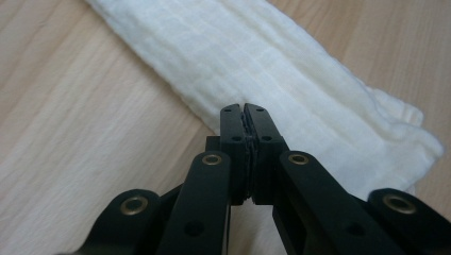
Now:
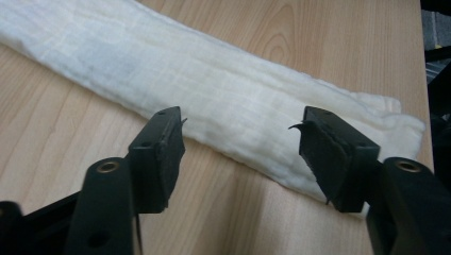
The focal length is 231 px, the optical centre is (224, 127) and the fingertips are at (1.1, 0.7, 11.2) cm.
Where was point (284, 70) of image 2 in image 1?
[290, 24]
